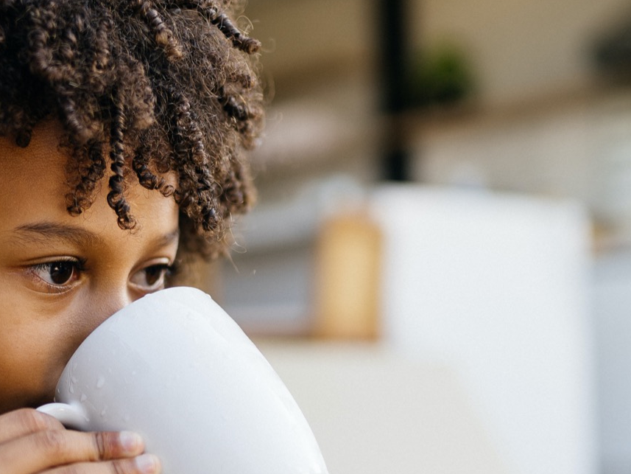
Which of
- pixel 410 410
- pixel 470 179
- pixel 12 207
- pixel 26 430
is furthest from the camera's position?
pixel 470 179

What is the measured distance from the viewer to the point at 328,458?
171 centimetres

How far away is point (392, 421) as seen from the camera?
6.06ft

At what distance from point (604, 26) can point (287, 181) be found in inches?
88.6

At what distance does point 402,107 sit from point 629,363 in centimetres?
262

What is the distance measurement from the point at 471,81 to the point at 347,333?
4803mm

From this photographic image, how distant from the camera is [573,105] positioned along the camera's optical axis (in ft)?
21.3

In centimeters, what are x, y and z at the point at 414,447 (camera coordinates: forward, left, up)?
(185, -15, -33)

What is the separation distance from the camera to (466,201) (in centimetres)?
294

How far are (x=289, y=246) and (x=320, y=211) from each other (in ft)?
3.20

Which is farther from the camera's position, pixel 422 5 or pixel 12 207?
pixel 422 5

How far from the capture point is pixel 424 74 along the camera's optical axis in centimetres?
710

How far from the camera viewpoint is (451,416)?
6.31 feet

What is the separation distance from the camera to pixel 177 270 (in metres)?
0.83

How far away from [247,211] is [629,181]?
568 centimetres

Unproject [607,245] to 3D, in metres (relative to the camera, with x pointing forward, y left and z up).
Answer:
(5.29, -1.23, -0.04)

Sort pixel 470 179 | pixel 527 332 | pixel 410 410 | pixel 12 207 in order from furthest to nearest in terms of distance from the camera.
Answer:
pixel 470 179 > pixel 527 332 > pixel 410 410 > pixel 12 207

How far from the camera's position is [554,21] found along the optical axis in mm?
6803

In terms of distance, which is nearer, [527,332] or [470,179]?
[527,332]

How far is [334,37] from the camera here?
7.60m

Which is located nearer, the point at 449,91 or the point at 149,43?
the point at 149,43

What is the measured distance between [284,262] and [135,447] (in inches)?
140

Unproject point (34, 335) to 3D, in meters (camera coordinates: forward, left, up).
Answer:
(0.58, 0.14, -0.05)
